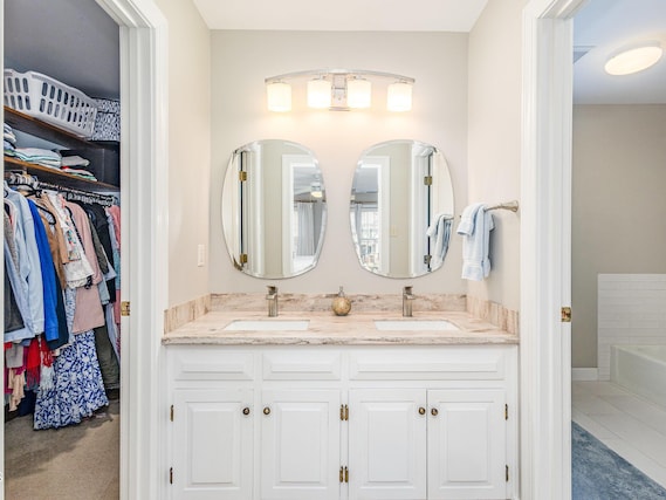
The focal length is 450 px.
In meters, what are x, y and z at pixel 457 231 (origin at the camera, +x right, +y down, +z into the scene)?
(0.66, -0.10, 2.36)

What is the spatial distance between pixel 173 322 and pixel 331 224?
1.04 meters

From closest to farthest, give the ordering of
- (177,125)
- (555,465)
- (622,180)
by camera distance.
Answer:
(555,465)
(177,125)
(622,180)

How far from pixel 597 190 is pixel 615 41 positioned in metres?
1.35

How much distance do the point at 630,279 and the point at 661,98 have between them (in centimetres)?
146

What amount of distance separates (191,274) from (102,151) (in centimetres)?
152

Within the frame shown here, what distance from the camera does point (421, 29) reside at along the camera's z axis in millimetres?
2533

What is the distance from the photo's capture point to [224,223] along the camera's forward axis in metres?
2.59

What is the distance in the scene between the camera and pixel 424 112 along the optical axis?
2588mm

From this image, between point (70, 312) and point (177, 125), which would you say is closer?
point (177, 125)

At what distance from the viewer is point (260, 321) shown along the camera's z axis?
238 centimetres

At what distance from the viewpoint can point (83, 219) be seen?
2711 millimetres

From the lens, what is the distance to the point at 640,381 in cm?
334

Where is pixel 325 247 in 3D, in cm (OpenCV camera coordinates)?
(-4, -1, 262)

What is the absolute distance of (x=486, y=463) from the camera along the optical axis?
1.90 m

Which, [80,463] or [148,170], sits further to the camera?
[80,463]

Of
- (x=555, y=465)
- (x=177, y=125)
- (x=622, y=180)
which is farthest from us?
(x=622, y=180)

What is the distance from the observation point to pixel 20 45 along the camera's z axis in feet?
8.17

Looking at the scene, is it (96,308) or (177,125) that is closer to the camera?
(177,125)

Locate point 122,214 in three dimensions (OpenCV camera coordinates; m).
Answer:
(-0.86, -0.14, 1.83)

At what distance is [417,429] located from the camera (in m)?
1.90

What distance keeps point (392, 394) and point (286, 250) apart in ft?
3.48

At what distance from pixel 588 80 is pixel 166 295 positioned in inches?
125
